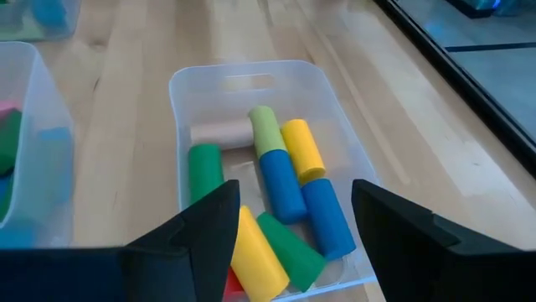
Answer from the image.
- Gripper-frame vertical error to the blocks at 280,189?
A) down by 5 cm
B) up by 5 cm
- A
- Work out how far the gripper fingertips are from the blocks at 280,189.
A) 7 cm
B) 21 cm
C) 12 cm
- C
